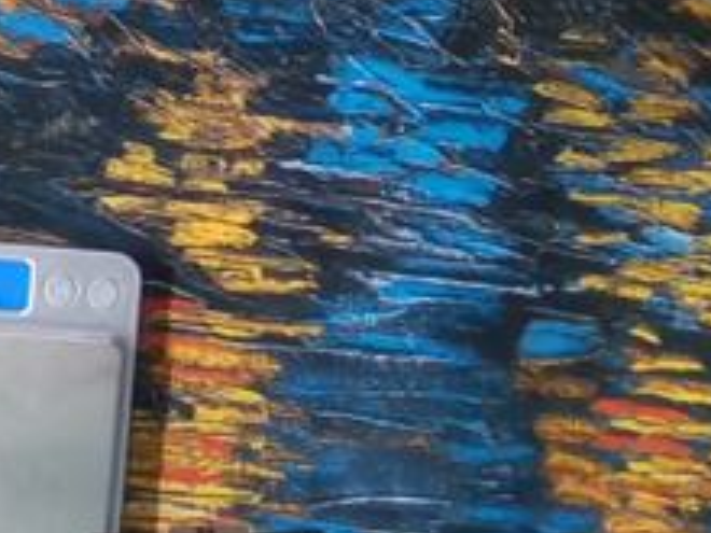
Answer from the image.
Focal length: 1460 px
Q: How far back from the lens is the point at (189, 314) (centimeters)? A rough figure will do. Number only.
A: 42
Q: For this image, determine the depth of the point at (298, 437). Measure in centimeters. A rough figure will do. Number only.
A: 43
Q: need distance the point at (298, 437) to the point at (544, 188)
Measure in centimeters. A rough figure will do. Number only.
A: 10
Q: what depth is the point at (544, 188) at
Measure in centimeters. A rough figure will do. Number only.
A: 43
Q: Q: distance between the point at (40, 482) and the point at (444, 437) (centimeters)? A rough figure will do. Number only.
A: 12
